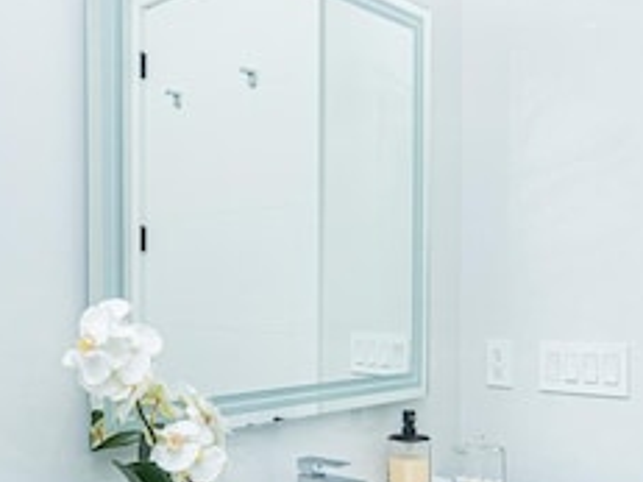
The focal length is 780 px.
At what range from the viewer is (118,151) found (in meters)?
1.11

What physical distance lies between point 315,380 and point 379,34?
723mm

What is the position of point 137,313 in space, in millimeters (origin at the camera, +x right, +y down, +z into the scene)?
(-269, 108, 1115)

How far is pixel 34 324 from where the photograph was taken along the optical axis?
1.02 meters

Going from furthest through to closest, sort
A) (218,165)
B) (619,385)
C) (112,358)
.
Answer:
(619,385), (218,165), (112,358)

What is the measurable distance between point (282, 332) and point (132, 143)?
1.47ft

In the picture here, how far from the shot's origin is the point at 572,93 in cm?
167

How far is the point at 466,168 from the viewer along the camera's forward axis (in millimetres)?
1826

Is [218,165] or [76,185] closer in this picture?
[76,185]

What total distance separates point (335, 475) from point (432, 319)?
1.53 feet

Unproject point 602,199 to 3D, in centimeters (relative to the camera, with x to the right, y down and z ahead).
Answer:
(56, -8, 161)

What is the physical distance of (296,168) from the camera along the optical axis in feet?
4.76

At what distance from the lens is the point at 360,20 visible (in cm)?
161

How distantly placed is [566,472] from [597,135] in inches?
27.4

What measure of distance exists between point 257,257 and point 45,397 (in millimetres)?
457

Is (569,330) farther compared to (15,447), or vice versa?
(569,330)

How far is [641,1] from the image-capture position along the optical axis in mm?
1597

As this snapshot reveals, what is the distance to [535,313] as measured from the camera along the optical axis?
1.69m

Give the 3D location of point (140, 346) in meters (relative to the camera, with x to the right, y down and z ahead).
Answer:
(-0.22, 0.13, 0.93)

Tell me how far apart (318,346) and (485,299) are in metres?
0.48

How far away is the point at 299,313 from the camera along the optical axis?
1.44m

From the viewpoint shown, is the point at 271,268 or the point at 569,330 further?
the point at 569,330

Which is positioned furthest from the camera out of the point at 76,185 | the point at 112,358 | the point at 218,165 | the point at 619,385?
the point at 619,385
